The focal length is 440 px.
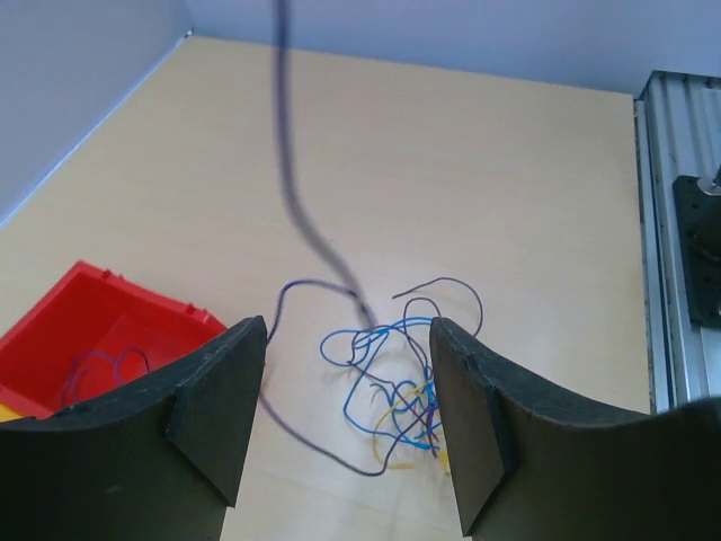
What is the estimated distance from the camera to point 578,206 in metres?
0.500

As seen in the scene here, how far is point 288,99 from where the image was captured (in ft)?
2.081

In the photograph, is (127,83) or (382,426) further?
(127,83)

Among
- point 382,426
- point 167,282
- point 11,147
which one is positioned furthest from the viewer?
point 11,147

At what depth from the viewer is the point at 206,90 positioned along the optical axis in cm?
65.3

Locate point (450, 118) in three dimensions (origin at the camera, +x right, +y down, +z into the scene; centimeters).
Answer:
(11.7, -21.5, 59.8)

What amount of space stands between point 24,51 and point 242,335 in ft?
1.924

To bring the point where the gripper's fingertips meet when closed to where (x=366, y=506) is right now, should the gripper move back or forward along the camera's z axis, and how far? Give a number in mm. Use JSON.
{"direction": "forward", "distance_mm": 186}

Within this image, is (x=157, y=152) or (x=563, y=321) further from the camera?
(x=157, y=152)

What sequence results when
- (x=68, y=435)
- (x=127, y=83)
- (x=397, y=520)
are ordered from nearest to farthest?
(x=68, y=435)
(x=397, y=520)
(x=127, y=83)

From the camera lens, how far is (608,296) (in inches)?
17.01

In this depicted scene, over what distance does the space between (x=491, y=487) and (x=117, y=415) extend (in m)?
0.067

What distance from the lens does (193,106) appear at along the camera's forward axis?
24.88 inches

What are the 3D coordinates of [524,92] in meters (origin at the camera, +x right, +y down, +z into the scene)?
(0.230, -0.264, 0.628)

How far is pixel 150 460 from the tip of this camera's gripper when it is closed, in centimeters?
8.4

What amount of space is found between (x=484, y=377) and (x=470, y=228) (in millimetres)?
415

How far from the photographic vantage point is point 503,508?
77 millimetres

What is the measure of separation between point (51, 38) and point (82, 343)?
1.285 feet

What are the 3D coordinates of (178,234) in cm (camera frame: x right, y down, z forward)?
(-20.9, -4.7, 49.7)

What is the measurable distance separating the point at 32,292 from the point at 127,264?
0.325 ft

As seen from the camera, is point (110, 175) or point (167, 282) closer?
point (167, 282)

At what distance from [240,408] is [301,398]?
27.3 cm

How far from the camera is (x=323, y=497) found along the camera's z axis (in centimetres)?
34.0

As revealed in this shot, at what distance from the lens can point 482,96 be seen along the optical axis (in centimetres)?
62.5

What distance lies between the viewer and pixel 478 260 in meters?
0.463

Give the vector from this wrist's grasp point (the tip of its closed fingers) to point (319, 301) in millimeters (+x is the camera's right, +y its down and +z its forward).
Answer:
(-38, 8, 292)

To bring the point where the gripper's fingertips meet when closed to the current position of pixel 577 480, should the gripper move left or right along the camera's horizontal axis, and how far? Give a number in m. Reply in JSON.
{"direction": "right", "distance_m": 0.032}
